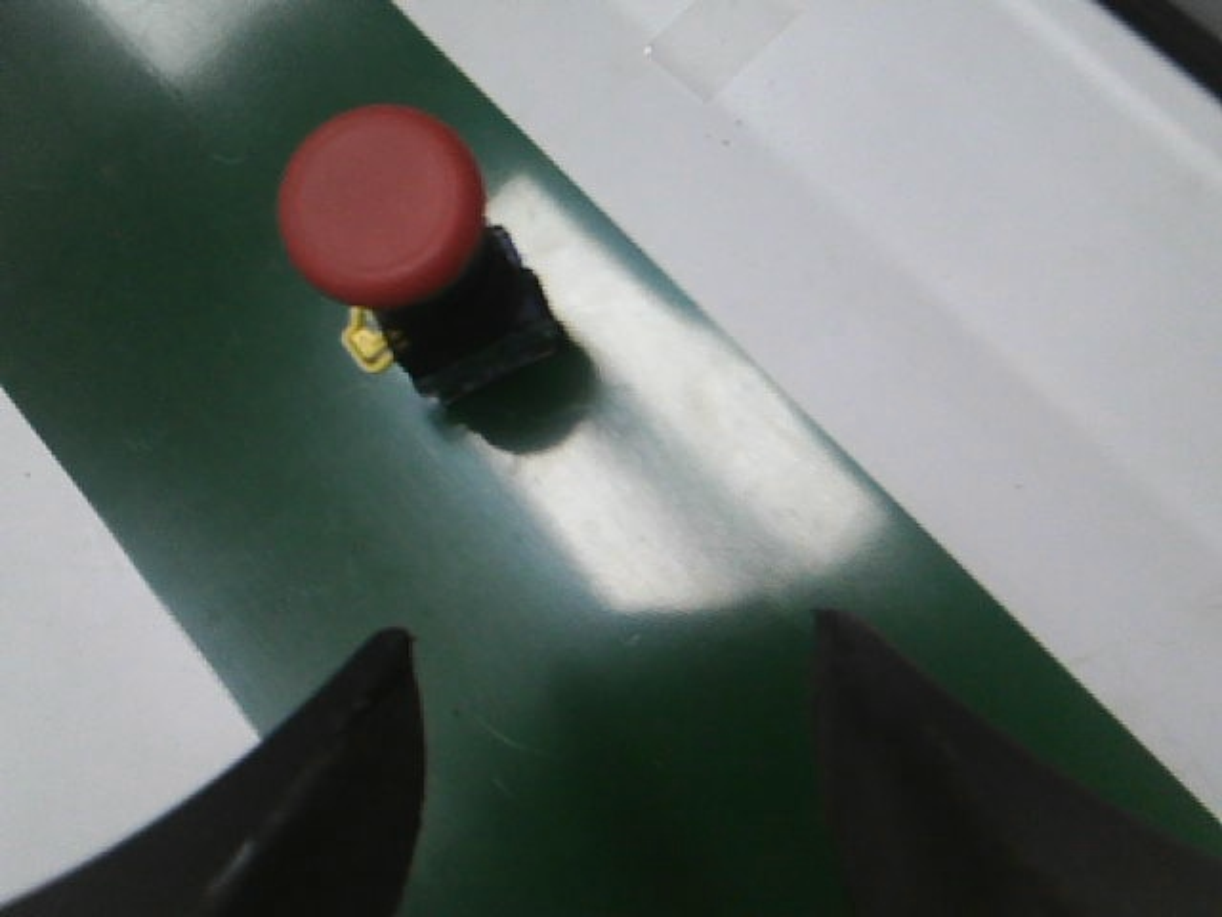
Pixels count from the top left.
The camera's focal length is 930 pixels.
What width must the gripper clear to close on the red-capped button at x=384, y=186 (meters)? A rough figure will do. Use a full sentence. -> In reality, the red-capped button at x=384, y=186 is 0.03 meters wide.
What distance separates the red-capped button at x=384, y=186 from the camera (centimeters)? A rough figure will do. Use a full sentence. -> In this image, the depth of the red-capped button at x=384, y=186 is roughly 15 centimeters.
